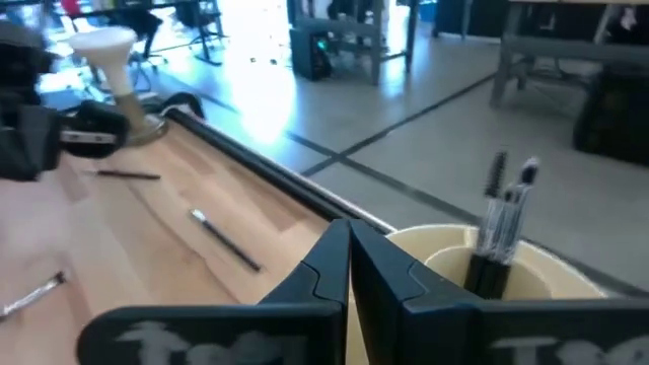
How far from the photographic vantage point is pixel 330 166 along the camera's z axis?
2.089m

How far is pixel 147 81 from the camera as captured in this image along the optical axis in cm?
388.0

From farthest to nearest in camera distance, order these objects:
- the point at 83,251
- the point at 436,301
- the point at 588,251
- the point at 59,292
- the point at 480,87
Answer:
the point at 480,87, the point at 588,251, the point at 83,251, the point at 59,292, the point at 436,301

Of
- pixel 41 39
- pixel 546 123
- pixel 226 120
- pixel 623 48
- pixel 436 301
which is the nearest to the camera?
pixel 436 301

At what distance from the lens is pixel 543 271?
0.190 m

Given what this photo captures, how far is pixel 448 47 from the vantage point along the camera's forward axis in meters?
4.399

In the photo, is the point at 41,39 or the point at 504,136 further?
the point at 504,136

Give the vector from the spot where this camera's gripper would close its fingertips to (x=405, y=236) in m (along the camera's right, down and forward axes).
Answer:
(0.045, 0.020, 0.112)

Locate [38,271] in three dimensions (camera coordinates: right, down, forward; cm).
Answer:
(-29.1, 9.4, 33.3)

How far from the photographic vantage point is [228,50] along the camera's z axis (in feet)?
15.944

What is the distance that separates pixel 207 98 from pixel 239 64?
126.2cm

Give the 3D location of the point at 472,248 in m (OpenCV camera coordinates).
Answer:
(0.080, 0.037, 0.176)

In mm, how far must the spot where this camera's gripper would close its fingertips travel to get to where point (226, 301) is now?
225

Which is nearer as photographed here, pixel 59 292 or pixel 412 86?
pixel 59 292

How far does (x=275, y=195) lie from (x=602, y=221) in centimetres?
179.5

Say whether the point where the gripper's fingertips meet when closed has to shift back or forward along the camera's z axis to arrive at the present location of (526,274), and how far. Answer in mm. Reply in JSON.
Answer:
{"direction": "forward", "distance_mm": 52}

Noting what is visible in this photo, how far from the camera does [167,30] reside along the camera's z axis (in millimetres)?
4406

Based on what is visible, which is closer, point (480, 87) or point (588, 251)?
point (588, 251)

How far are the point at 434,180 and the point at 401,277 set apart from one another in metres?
1.937

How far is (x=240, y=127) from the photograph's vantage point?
267.1cm

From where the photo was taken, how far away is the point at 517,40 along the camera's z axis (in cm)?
241.1

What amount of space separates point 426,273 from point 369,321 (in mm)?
23

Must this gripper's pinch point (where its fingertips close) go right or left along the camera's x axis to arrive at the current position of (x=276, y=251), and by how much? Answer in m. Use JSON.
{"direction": "left", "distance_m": 0.058}

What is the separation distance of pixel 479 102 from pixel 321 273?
310.3 centimetres

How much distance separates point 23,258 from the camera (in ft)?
1.151

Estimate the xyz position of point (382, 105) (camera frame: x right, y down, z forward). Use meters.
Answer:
(0.520, -0.637, 2.865)

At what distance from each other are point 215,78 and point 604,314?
165.06 inches
